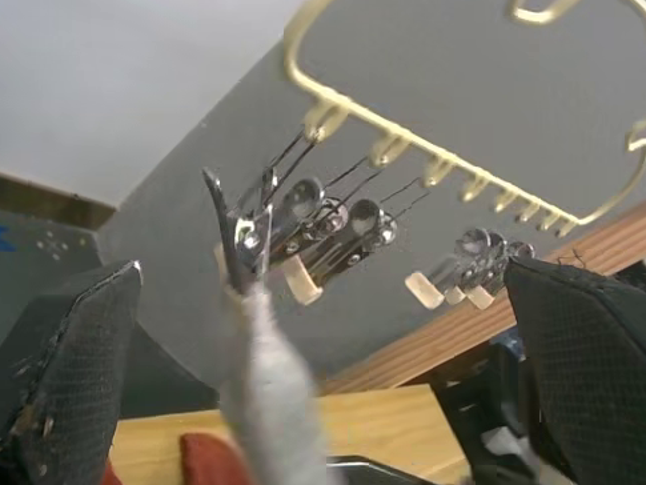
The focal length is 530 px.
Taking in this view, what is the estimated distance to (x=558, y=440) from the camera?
0.092 m

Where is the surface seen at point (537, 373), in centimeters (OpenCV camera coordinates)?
(3.9, 2.4, 10.0)

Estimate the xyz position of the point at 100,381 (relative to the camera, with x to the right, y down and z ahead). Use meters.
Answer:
(-0.035, 0.022, 0.079)

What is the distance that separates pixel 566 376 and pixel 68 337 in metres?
0.076

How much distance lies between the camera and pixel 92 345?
0.076m

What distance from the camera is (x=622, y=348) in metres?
0.074

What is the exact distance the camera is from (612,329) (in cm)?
7.7

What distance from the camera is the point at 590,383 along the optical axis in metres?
0.080

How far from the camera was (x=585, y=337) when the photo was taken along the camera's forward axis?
0.269ft

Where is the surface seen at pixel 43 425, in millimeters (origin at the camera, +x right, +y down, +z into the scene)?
(-33, 22, 60)

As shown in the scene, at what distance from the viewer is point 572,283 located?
88mm

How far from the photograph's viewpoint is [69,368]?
0.067 metres

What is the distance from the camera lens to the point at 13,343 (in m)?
0.067

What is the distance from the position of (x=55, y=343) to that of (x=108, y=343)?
1.8 cm
